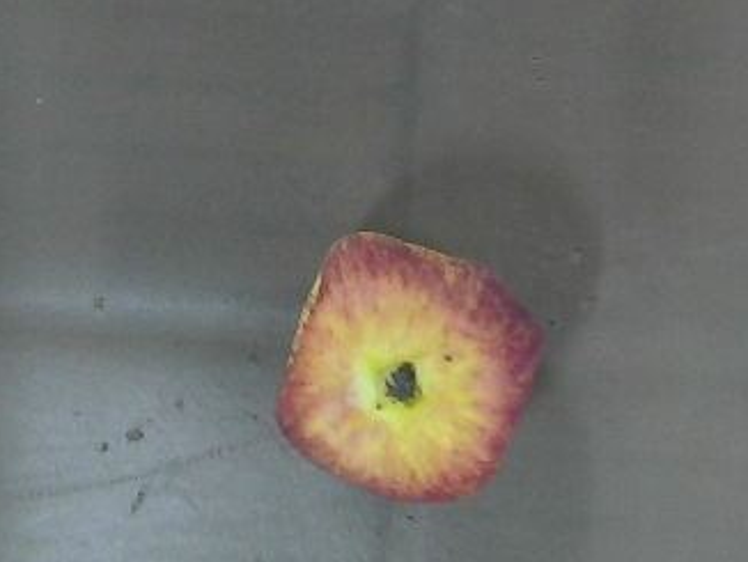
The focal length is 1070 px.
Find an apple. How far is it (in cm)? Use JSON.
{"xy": [416, 354], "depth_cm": 24.7}
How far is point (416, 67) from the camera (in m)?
0.303
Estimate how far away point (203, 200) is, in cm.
30.7
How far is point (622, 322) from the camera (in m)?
0.309
